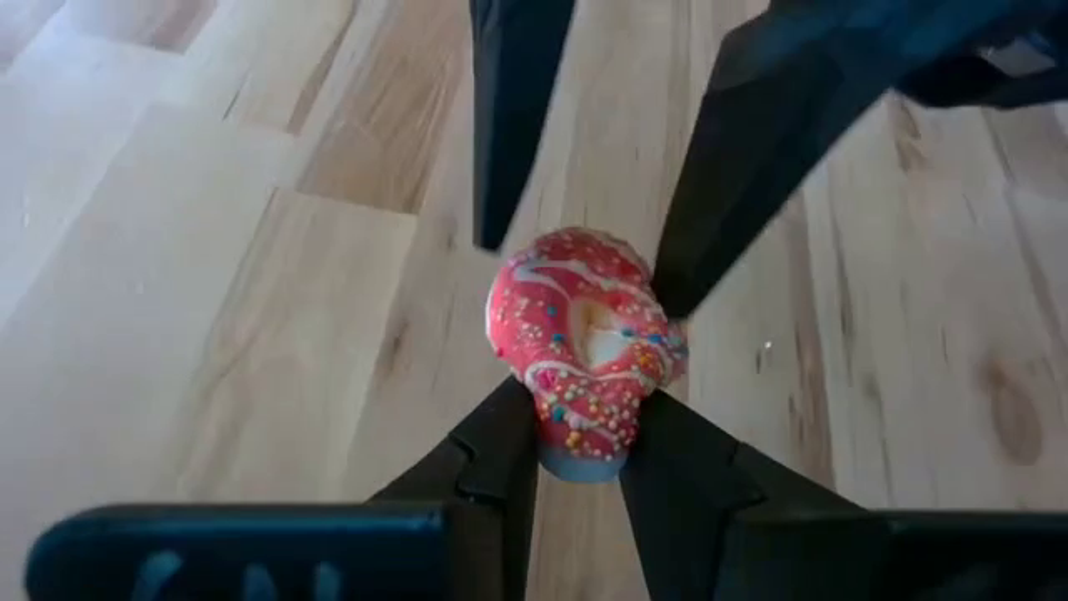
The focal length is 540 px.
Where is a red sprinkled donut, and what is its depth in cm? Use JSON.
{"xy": [583, 354], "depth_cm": 8.7}
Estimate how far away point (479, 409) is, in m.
0.085
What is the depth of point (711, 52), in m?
0.226
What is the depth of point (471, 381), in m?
0.145
